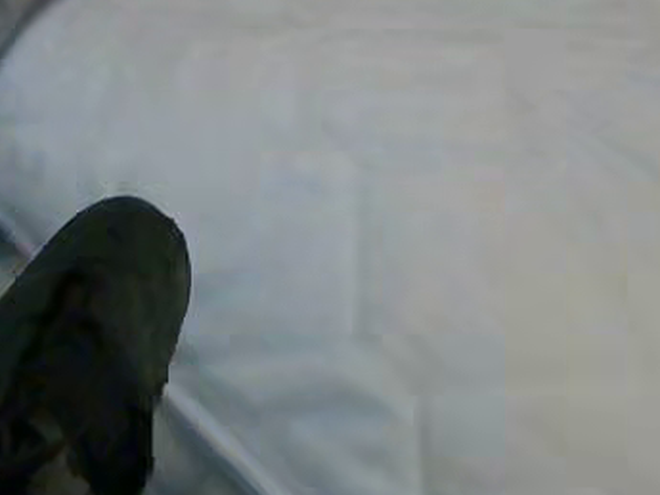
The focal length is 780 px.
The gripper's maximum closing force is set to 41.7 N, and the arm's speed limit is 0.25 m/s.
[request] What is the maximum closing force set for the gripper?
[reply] 41.7 N
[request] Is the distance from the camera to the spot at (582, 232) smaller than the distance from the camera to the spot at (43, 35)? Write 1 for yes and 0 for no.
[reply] 1
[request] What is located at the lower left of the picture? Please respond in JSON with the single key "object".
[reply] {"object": "dark object with a rounded end"}
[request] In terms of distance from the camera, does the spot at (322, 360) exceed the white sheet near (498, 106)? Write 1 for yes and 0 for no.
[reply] 0
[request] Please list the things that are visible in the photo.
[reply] A rounded dark object and a pale, creased surface
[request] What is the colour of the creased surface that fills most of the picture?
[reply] White or pale grey
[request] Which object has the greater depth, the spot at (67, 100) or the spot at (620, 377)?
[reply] the spot at (67, 100)
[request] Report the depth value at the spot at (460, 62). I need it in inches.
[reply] ~17.6 inches
